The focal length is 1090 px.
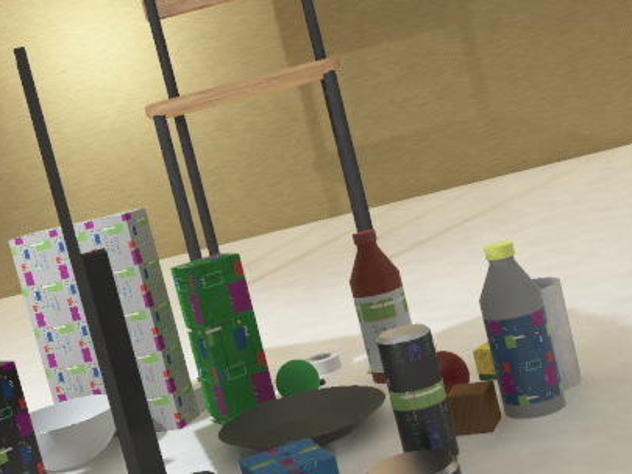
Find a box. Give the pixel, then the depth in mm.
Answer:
(289, 465), 1070 mm

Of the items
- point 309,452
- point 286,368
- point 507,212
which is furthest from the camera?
point 507,212

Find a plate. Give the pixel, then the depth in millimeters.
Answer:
[303,418], 1312 millimeters

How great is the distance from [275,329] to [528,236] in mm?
640

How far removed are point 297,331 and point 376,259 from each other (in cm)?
51.3

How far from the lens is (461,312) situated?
1.709 m

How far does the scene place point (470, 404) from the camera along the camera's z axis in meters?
1.117

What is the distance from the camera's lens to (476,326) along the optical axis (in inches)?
62.64

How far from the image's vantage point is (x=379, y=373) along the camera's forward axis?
4.591ft

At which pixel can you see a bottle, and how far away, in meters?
(376, 297), 1.379 meters

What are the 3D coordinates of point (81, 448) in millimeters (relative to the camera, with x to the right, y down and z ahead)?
(-289, 261, 1324)

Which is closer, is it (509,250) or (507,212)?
(509,250)

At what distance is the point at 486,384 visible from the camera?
3.734 feet

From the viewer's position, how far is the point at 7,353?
2.415 meters

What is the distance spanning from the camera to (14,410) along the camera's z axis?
1184mm

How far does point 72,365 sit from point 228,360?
240 mm

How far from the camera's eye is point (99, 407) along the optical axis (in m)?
1.440

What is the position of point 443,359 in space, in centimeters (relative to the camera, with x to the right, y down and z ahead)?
(14.4, 13.8, 123.7)

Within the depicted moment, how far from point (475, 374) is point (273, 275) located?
51.62 inches
